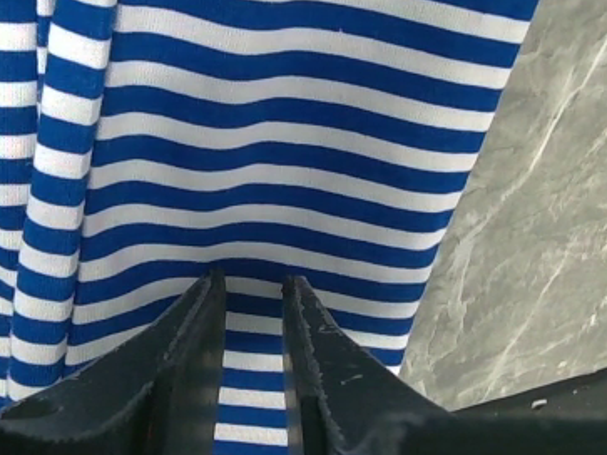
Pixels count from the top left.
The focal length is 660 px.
Q: The spot at pixel (92,158) closer than the spot at pixel (12,373)? True or false?
A: True.
Q: Ranking the spot at pixel (44,256) and the spot at pixel (244,290) by distance from the camera, which comes out farther?
A: The spot at pixel (244,290).
Q: The spot at pixel (425,204) — depth?
A: Approximately 145 millimetres.
Q: How far away does the spot at pixel (229,143) sit from the point where this was shot?
A: Approximately 131 millimetres.
Q: distance from camera to the spot at pixel (554,19)?
A: Approximately 143 millimetres.
